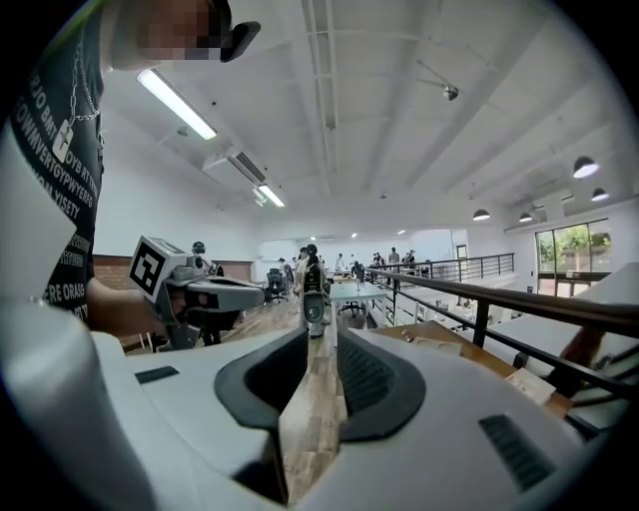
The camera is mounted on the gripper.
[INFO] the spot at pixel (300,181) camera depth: 3.82 metres
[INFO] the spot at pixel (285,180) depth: 3.68 metres
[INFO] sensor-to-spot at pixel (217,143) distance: 1.91 metres
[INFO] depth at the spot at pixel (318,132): 2.13 metres
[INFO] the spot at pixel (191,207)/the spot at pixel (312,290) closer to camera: The spot at pixel (312,290)
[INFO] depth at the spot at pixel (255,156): 2.62 metres
